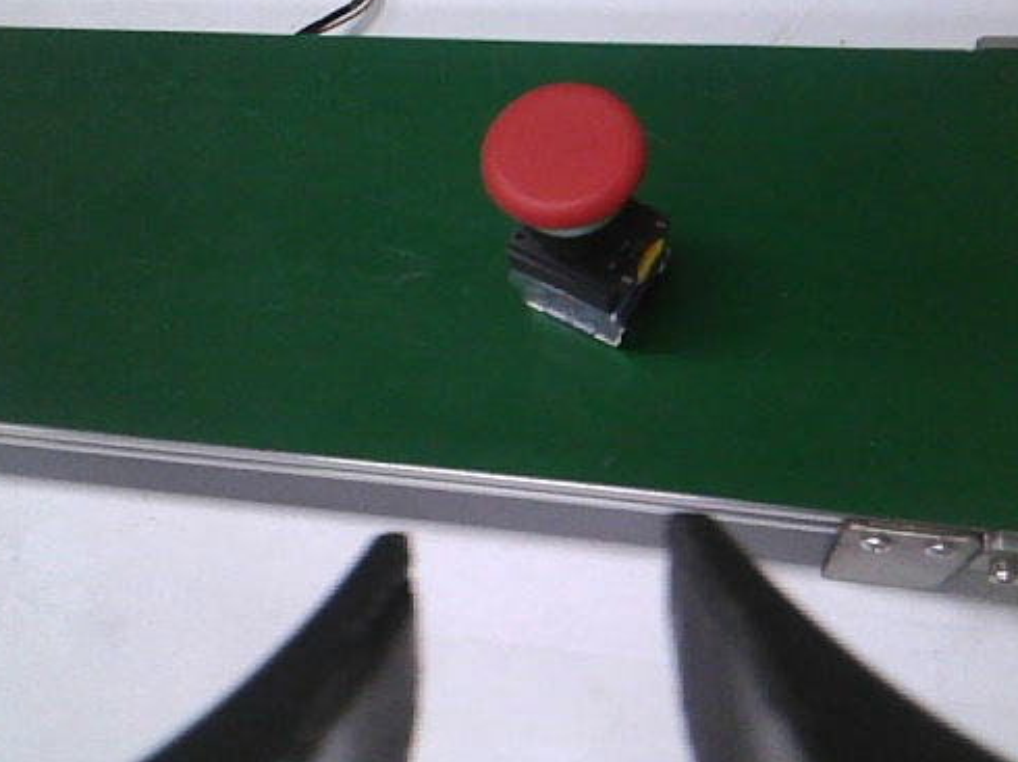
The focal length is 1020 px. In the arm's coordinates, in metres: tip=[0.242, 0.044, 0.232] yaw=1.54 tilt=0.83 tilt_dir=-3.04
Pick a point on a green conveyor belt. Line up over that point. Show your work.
Green conveyor belt: pixel (927, 308)
Spot straight below the gripper: (648, 729)
Gap right in the picture ~ 0.083 m
Gap up in the picture ~ 0.106 m
Picture right, in the arm's axes = (cos(yaw), sin(yaw)) = (cos(1.54), sin(1.54)) = (0.031, 1.000)
Picture up, in the arm's axes = (-sin(yaw), cos(yaw)) = (-1.000, 0.031)
Move = gap right * picture right + gap up * picture up = 0.083 * (0.031, 1.000) + 0.106 * (-1.000, 0.031) = (-0.103, 0.086) m
Goal = tip + move = (0.242, 0.044) + (-0.103, 0.086) = (0.139, 0.130) m
Distance to move = sqrt((-0.103)**2 + 0.086**2) = 0.134 m
Already lined up (within 0.02 m)? 0.134 >= 0.02, so no
